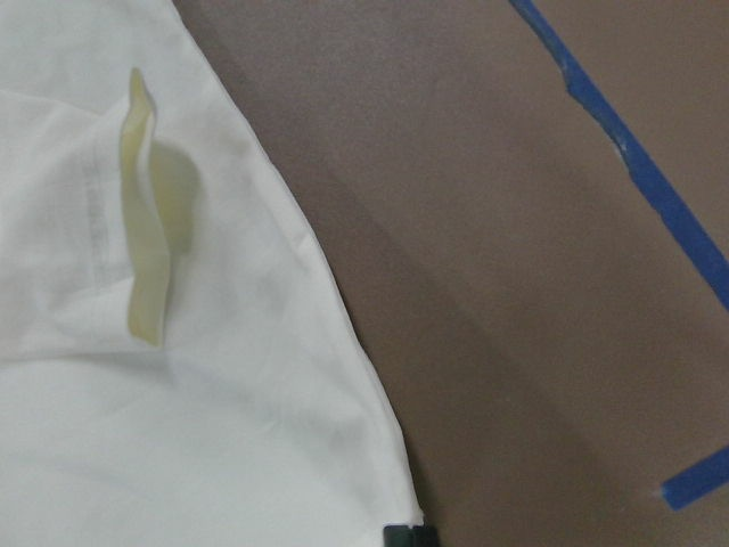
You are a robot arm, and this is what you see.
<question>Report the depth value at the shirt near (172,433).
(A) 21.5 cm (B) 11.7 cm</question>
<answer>A</answer>
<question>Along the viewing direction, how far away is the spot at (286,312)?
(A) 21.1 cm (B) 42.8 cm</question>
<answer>A</answer>
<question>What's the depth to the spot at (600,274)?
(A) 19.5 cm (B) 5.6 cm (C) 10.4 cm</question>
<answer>A</answer>
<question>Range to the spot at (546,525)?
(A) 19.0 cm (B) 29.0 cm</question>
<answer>A</answer>
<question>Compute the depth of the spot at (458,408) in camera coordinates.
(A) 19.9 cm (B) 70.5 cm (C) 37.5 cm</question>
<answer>A</answer>
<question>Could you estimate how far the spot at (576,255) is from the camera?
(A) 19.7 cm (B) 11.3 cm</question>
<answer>A</answer>
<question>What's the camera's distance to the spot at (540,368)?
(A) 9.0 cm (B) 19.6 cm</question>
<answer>B</answer>
